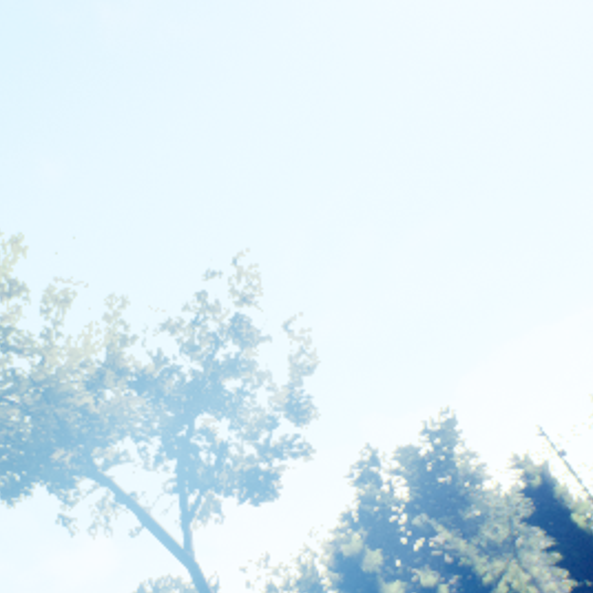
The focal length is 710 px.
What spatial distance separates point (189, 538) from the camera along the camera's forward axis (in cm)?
2427

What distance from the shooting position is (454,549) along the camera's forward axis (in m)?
39.6

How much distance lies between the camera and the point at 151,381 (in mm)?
27119

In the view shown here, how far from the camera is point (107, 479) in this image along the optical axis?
25.6 m

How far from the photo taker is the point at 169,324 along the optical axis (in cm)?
3054

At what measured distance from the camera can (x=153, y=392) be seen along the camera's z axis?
88.7 ft

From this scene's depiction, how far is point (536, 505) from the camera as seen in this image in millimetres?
39524

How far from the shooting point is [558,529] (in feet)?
128
